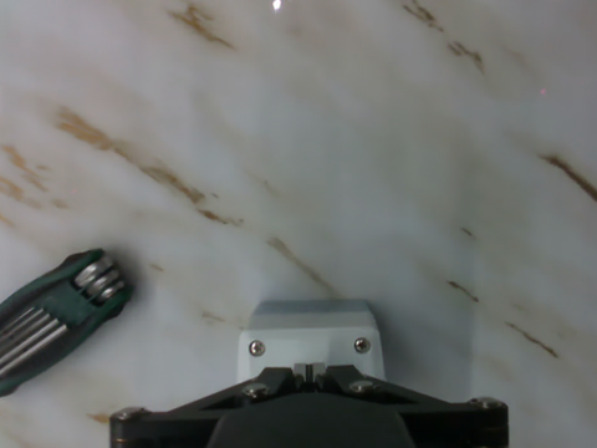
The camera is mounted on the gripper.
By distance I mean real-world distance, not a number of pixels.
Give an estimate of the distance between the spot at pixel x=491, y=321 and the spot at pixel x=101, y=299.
Around 23.1 cm, point to point.
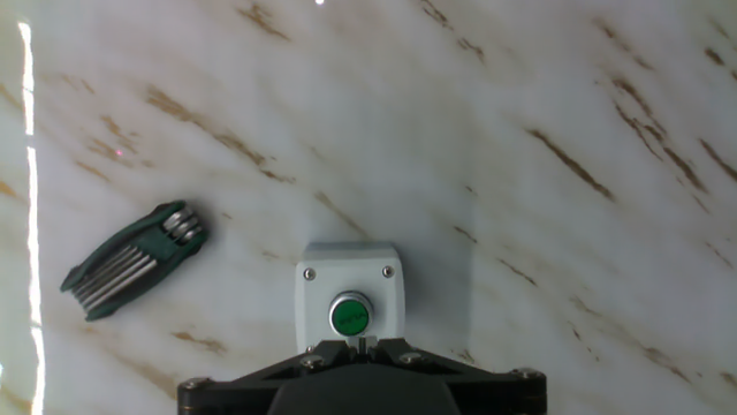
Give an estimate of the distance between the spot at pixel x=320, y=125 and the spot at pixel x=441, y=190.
Around 10.6 cm, point to point.
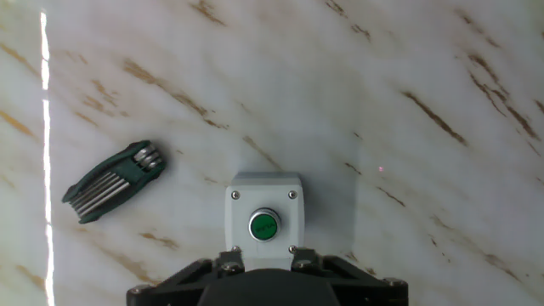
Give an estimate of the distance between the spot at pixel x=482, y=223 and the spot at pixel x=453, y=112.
Around 12.4 cm, point to point.
